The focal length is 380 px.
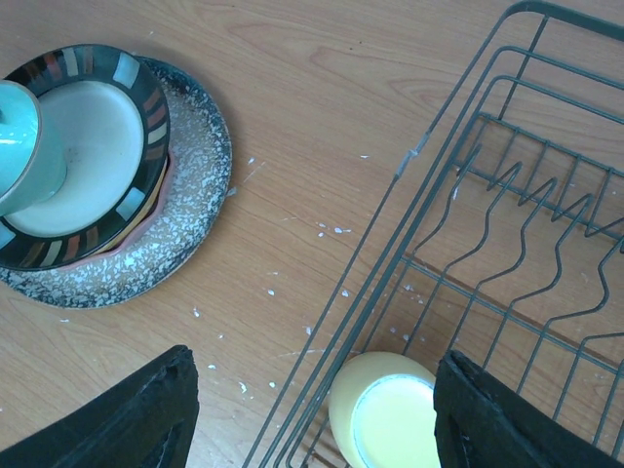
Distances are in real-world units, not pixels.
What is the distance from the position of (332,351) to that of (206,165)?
0.217 m

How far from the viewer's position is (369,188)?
37.0cm

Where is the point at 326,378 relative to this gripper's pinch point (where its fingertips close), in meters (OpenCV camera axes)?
(0.010, 0.081, 0.199)

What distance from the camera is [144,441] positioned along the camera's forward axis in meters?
0.069

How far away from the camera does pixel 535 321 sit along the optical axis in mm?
323

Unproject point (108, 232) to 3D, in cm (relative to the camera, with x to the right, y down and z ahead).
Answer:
(-16.9, 0.0, 31.6)

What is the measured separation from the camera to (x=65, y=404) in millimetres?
345

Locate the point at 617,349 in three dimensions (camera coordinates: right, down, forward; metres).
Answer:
(0.252, 0.097, 0.311)

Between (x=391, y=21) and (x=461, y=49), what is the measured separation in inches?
3.24

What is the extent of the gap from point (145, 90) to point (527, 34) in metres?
0.391

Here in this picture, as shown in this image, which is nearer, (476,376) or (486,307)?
(476,376)

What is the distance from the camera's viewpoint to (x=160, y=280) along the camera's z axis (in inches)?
13.57

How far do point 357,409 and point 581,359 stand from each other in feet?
0.738

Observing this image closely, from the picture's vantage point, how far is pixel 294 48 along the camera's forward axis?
0.421 metres

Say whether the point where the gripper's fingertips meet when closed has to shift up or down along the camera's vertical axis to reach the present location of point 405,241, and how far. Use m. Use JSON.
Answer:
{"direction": "up", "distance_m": 0.024}

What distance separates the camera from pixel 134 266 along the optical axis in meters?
0.363

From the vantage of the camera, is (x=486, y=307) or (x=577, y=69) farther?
(x=577, y=69)

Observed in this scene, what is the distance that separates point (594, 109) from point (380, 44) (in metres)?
0.214

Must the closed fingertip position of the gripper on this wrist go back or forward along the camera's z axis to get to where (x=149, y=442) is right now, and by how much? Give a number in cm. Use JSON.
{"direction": "back", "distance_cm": 2.5}

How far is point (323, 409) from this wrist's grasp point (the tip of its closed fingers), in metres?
0.256

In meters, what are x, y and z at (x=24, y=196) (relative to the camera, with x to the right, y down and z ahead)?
(-0.229, -0.028, 0.301)

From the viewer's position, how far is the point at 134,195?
324mm

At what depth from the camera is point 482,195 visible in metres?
0.357

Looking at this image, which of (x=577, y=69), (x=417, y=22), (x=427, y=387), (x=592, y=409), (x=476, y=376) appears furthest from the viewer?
(x=417, y=22)

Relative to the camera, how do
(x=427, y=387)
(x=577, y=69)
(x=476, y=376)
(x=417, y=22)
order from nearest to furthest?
(x=476, y=376) < (x=427, y=387) < (x=577, y=69) < (x=417, y=22)

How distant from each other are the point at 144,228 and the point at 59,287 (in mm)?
100
